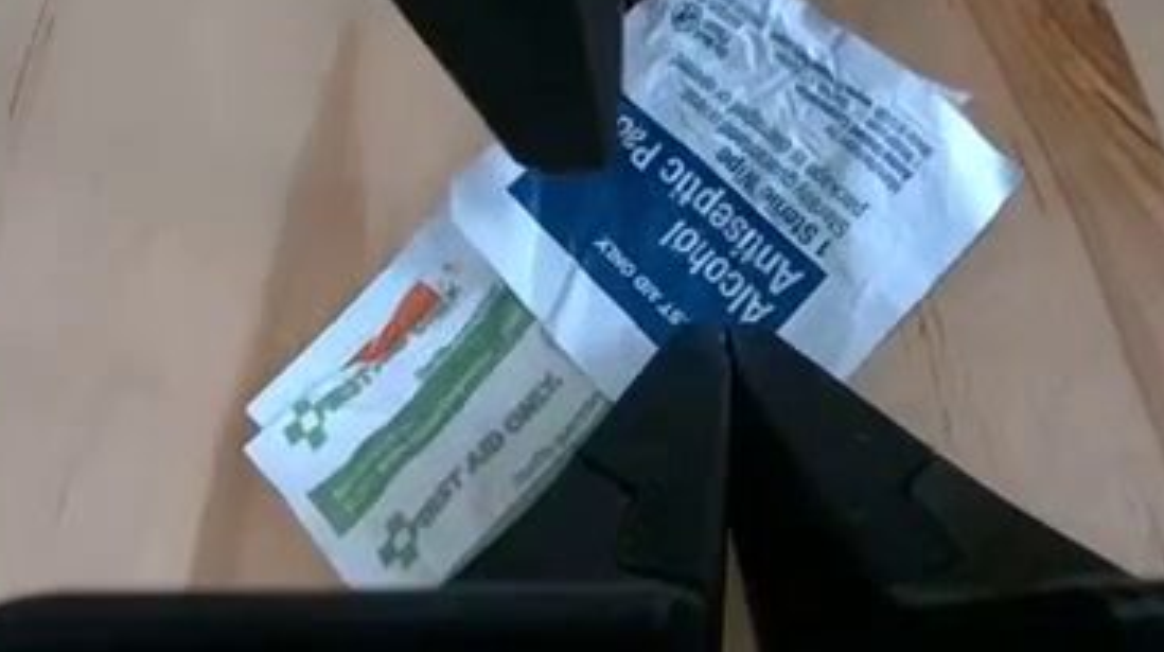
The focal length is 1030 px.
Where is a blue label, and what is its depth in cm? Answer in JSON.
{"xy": [675, 246], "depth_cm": 10.8}
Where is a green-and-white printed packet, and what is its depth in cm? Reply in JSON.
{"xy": [430, 411], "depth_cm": 11.1}
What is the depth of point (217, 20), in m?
0.16
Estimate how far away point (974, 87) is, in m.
0.11
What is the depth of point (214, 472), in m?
0.12
